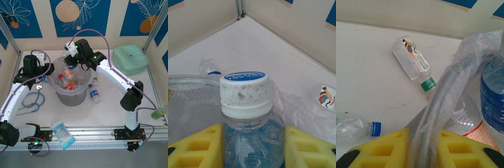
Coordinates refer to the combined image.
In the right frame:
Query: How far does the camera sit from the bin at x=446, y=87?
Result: 9.2 cm
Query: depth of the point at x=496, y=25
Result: 66.1 cm
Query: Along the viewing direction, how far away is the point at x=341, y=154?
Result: 27.7 cm
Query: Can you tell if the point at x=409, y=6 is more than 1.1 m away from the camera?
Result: No
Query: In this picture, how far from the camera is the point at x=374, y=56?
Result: 41.2 cm
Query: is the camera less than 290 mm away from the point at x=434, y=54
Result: No
